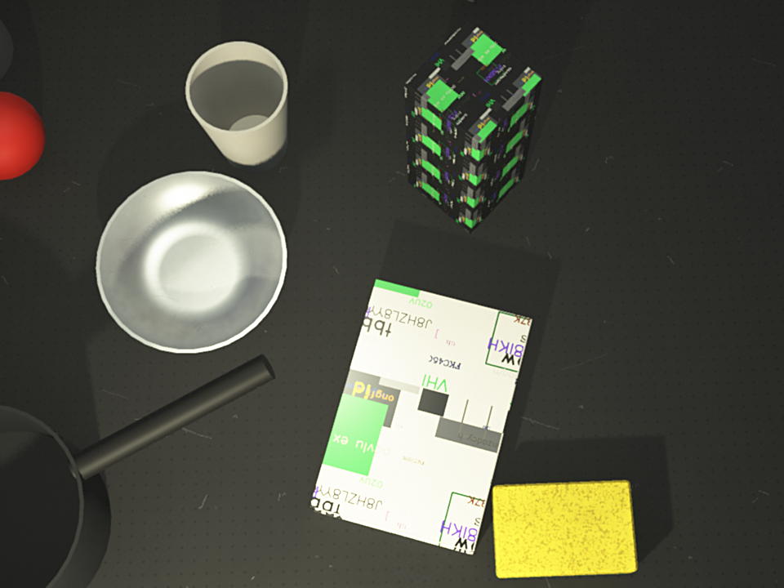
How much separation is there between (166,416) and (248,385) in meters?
0.068

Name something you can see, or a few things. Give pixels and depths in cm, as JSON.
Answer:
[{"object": "box", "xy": [469, 125], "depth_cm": 89.5}, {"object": "bowl", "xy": [191, 262], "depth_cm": 107.6}]

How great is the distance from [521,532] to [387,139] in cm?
37.4

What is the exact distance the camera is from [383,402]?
1.006m

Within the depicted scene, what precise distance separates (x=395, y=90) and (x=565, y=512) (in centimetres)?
41.4

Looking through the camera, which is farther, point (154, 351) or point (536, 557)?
point (154, 351)

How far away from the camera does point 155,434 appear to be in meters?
0.932

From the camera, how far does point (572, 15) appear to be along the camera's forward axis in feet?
3.739

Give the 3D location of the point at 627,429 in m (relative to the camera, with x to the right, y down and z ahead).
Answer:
(0.199, 0.114, 1.027)

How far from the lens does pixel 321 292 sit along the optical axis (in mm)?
1069

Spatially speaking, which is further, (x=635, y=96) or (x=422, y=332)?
(x=635, y=96)

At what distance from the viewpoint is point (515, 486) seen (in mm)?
986

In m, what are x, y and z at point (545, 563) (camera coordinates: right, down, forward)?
(0.122, 0.214, 0.967)

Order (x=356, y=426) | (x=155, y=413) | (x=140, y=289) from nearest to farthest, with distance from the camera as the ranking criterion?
(x=155, y=413) < (x=356, y=426) < (x=140, y=289)

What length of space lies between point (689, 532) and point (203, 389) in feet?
1.359

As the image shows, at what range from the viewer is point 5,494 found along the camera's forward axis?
1.022 metres

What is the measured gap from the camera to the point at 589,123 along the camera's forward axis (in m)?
1.108

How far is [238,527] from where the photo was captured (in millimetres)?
1013
